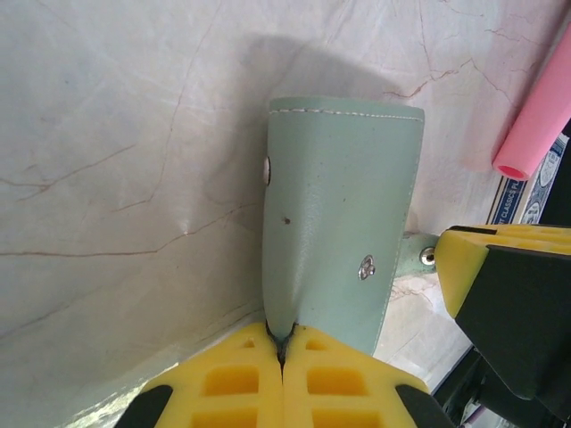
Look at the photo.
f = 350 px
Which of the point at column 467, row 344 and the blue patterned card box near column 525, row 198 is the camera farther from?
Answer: The point at column 467, row 344.
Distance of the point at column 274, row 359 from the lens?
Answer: 7.1 centimeters.
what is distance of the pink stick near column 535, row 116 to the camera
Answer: 20.6 centimeters.
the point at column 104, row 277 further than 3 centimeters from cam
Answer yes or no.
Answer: Yes.
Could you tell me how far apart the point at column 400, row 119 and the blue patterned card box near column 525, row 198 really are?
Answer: 18.9 centimeters.
